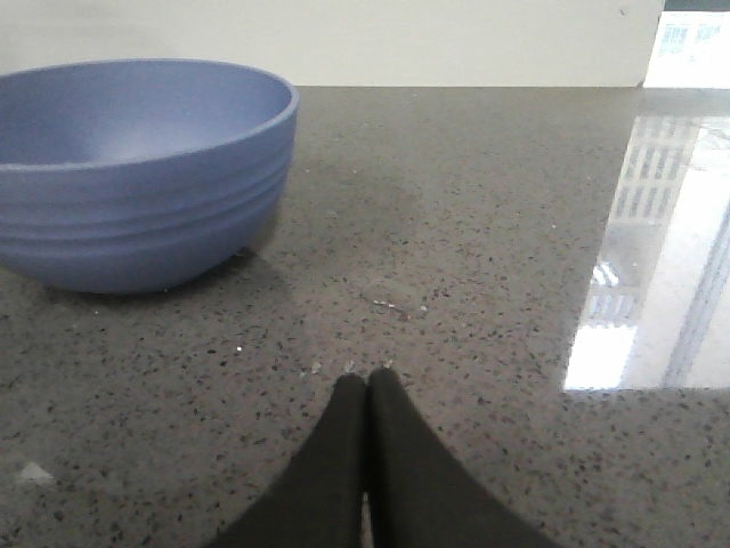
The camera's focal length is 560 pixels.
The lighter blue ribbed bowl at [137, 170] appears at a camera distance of 17.4 cm.
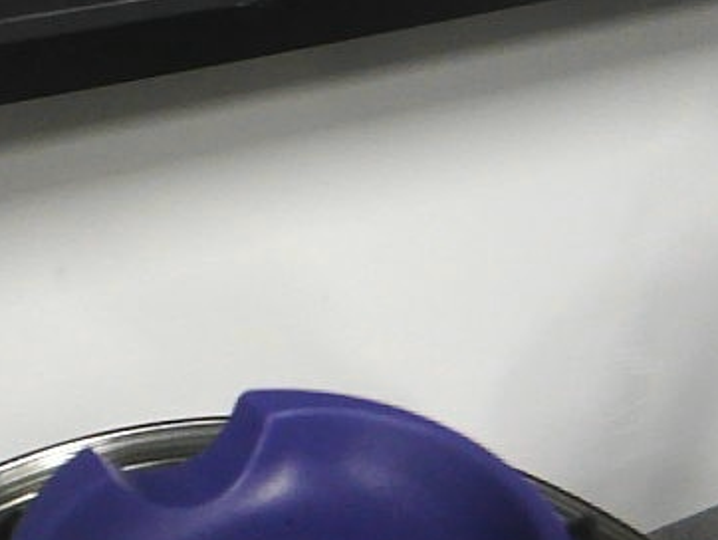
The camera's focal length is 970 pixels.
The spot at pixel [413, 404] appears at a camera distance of 44.6 cm.
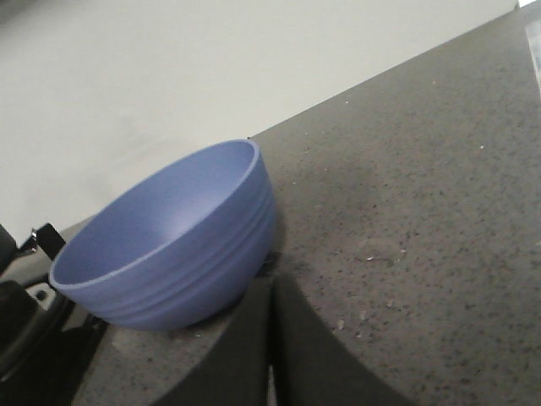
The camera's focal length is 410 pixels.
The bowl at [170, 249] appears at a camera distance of 19.9 cm.
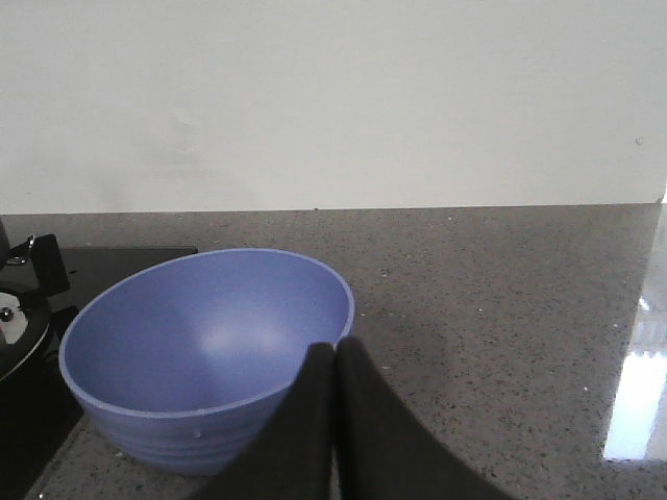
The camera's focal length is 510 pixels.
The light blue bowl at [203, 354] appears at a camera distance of 32.9 cm.
